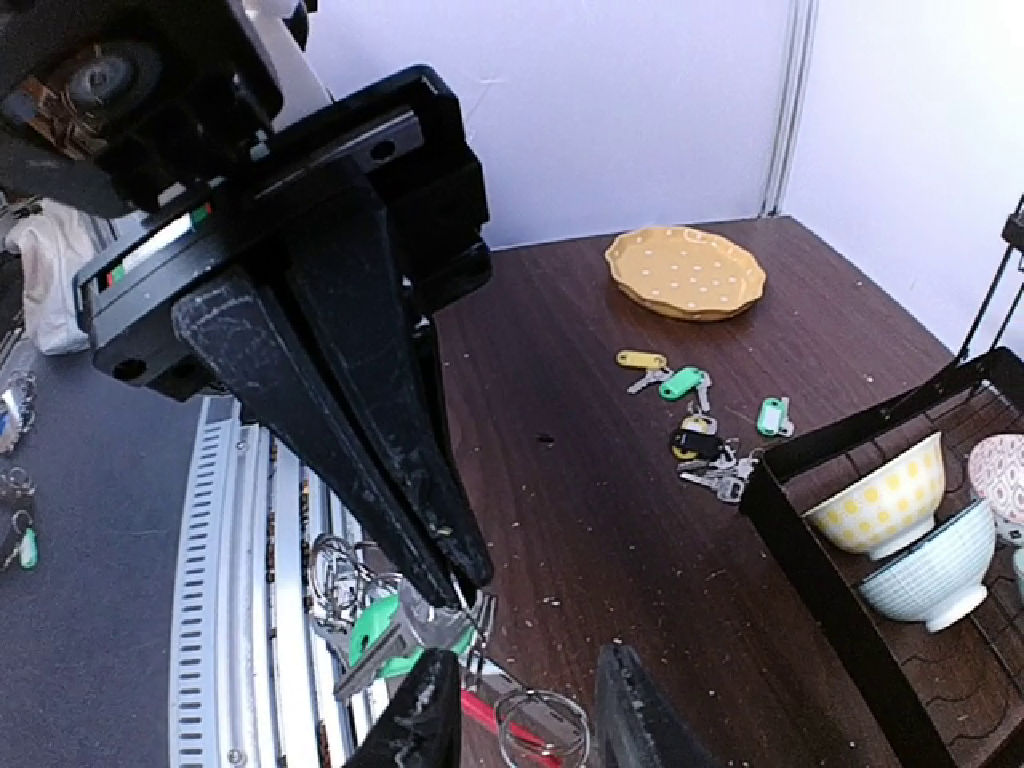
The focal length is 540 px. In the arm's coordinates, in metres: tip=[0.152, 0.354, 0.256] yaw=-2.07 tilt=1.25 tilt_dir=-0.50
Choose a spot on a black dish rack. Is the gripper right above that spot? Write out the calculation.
Black dish rack: pixel (944, 695)
Going straight down, the gripper lands: below the image
Offset right in the image: about 0.284 m
Offset up in the image: about 0.008 m
Image right, in the arm's axes = (cos(yaw), sin(yaw)) = (cos(-2.07), sin(-2.07)) = (-0.479, -0.878)
Image up, in the arm's axes = (-sin(yaw), cos(yaw)) = (0.878, -0.479)
Move = offset right * image right + offset up * image up = 0.284 * (-0.479, -0.878) + 0.008 * (0.878, -0.479) = (-0.129, -0.253) m
Goal = tip + move = (0.152, 0.354) + (-0.129, -0.253) = (0.023, 0.101) m
Distance to move = sqrt((-0.129)^2 + (-0.253)^2) = 0.284 m
Lined up (within 0.02 m)? 0.284 >= 0.02, so no
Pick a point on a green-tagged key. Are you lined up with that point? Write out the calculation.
Green-tagged key: pixel (688, 380)
Going straight down, the gripper lands: below the image
Offset right in the image: about 0.157 m
Offset up in the image: about 0.341 m
Image right, in the arm's axes = (cos(yaw), sin(yaw)) = (cos(-2.07), sin(-2.07)) = (-0.479, -0.878)
Image up, in the arm's axes = (-sin(yaw), cos(yaw)) = (0.878, -0.479)
Move = offset right * image right + offset up * image up = 0.157 * (-0.479, -0.878) + 0.341 * (0.878, -0.479) = (0.224, -0.301) m
Goal = tip + move = (0.152, 0.354) + (0.224, -0.301) = (0.376, 0.053) m
Distance to move = sqrt(0.224^2 + (-0.301)^2) = 0.375 m
Lined up (within 0.02 m)? 0.375 >= 0.02, so no
